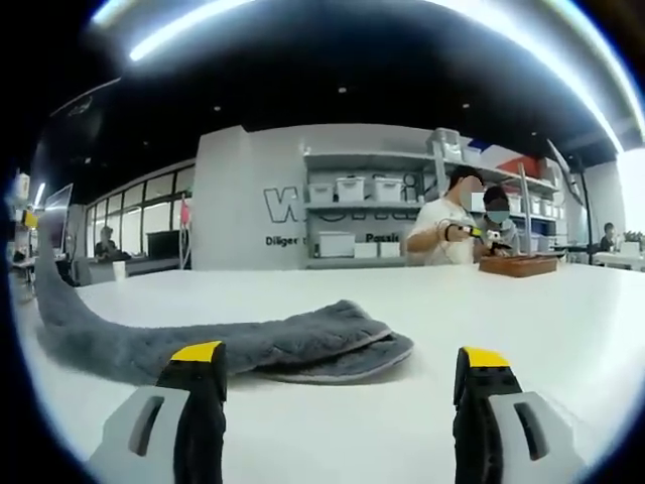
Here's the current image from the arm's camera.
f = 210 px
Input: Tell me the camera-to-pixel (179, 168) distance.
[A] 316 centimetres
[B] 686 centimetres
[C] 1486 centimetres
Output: [A] 316 centimetres
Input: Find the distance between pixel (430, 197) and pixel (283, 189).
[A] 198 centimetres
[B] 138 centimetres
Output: [A] 198 centimetres
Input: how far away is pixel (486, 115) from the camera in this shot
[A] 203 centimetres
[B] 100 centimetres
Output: [A] 203 centimetres
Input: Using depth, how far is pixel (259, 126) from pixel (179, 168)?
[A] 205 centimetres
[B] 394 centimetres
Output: [A] 205 centimetres
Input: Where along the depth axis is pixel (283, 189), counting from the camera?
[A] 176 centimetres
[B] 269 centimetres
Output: [B] 269 centimetres
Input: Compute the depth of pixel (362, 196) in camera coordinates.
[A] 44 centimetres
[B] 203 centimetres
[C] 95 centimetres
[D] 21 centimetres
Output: [B] 203 centimetres
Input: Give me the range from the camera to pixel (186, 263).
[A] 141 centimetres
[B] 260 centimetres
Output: [B] 260 centimetres
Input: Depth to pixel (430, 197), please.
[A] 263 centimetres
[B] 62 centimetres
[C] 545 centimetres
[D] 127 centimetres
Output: [A] 263 centimetres
